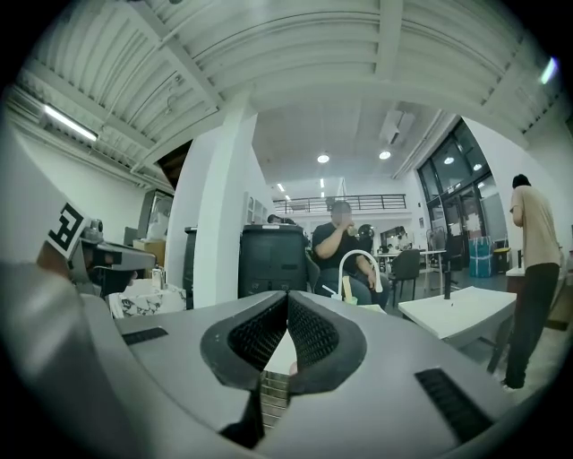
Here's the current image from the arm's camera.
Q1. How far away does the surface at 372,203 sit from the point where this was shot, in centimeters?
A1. 590.9 cm or so.

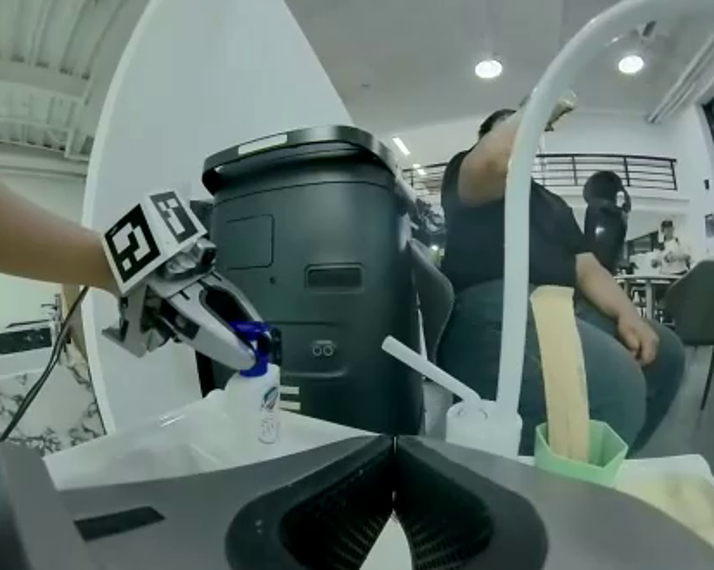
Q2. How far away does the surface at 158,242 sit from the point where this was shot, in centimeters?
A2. 19.8 cm or so.

